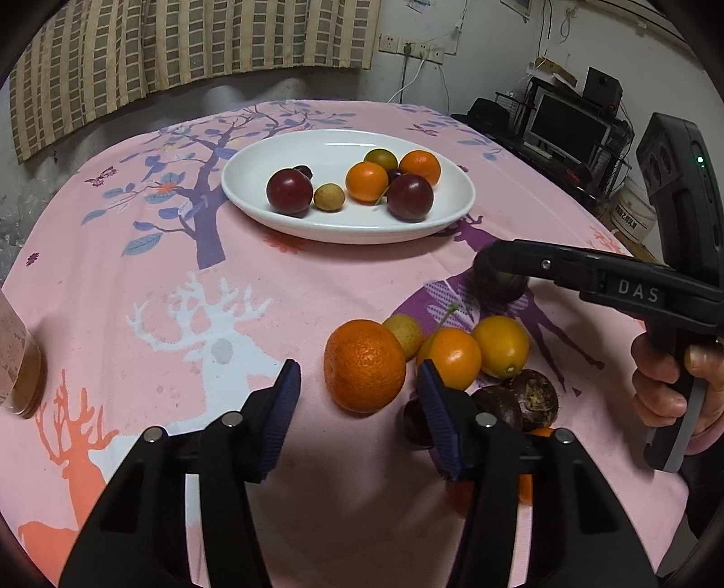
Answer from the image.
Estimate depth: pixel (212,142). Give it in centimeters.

34.1

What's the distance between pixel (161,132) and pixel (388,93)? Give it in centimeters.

95.3

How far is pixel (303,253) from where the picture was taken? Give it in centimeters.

20.2

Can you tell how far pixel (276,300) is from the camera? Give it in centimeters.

17.3

